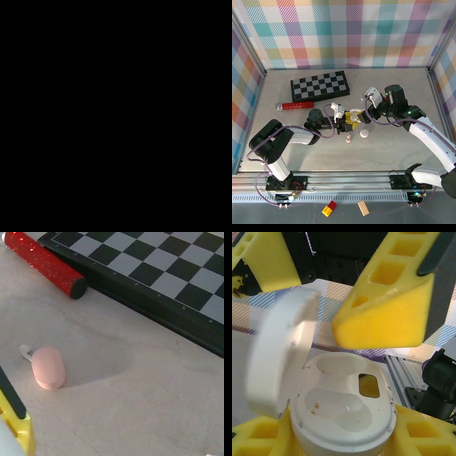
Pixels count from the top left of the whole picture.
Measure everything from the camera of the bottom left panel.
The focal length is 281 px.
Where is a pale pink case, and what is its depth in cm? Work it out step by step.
Position in the image: (47, 368)
Edge pixels: (38, 348), (59, 388)
Size in the image = sqrt((59 - 38)^2 + (388 - 348)^2) = 45 px
Physical size: about 6.2 cm
Depth = focal length * physical size / size in the image = 281 * 6.2 / 45 = 38.7 cm
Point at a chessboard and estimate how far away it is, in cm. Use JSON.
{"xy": [178, 270], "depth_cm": 41.7}
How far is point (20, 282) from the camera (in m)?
0.487
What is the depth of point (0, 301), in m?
0.467
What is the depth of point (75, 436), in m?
0.343
